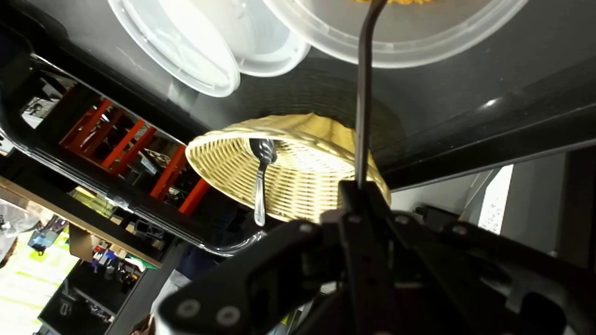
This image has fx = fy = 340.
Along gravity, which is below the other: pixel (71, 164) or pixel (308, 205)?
Pixel (308, 205).

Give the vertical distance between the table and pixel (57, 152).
Roughly 9.0 centimeters.

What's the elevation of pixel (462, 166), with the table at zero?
Roughly 2.0 centimeters.

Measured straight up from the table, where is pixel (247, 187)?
Roughly 2.9 centimeters.

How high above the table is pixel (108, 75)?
Roughly 0.0 centimeters.

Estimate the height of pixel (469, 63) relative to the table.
Roughly 0.0 centimeters.

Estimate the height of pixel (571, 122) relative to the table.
Roughly 1.5 centimeters.

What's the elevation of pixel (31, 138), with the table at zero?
Roughly 9.1 centimeters.

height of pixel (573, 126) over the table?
Roughly 1.9 centimeters.

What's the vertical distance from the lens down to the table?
Roughly 18.1 centimeters.

